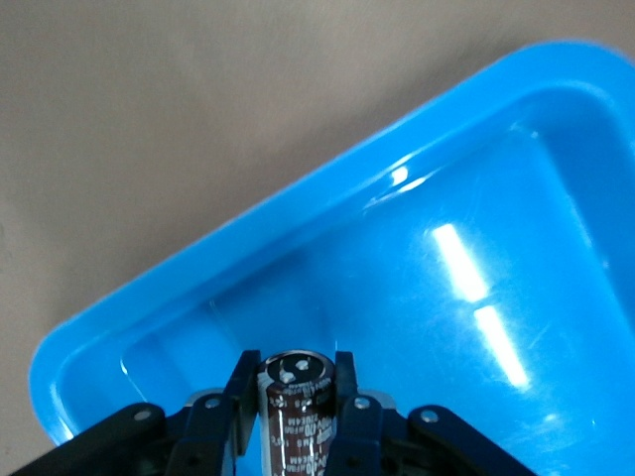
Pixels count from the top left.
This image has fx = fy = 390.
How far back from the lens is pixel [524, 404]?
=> Approx. 17.5 centimeters
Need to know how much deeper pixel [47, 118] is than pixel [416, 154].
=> Approx. 4.0 centimeters
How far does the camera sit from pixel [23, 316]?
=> Approx. 18.4 centimeters
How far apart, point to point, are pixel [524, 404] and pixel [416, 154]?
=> Approx. 13.0 centimeters
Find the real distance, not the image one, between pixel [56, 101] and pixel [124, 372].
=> Approx. 12.0 centimeters
